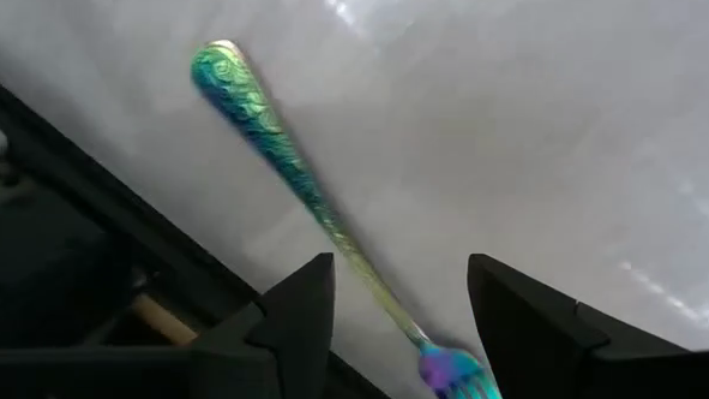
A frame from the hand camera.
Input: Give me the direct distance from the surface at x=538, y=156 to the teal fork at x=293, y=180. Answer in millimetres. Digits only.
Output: 96
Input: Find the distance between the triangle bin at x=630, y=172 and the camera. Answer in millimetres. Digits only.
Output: Not in view.
